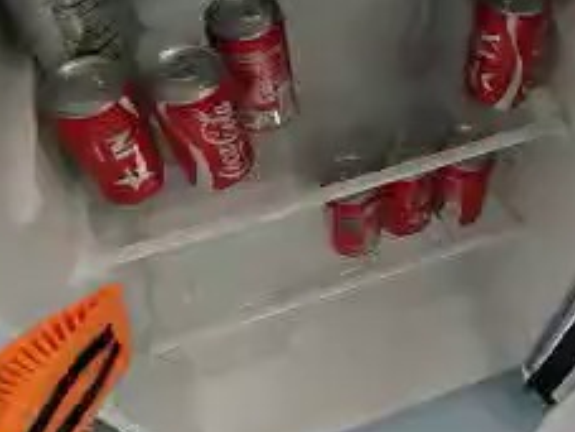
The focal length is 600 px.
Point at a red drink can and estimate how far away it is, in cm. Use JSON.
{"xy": [192, 92], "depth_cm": 38.8}
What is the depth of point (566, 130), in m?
0.496
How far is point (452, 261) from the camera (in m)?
0.720
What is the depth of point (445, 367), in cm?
75.5
